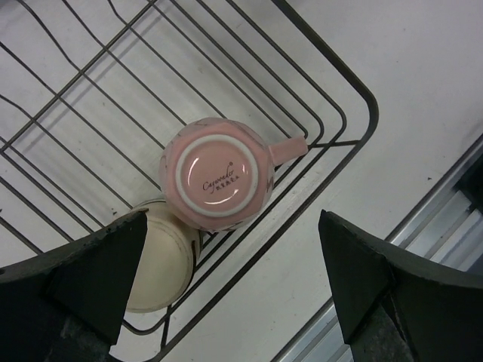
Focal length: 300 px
<question>Should someone push the beige cup at [155, 260] rightward, as the camera sees it, to bring it within the gripper's reach?</question>
<answer>yes</answer>
<question>Which side of the beige cup at [155, 260] would you tap to send it toward the middle of the picture, right or left?</question>
<answer>left</answer>
<question>If the screen darkens row by row starting at the bottom, which of the beige cup at [155, 260] or the pink cup at [219, 178] goes dark first?</question>
<answer>the beige cup</answer>
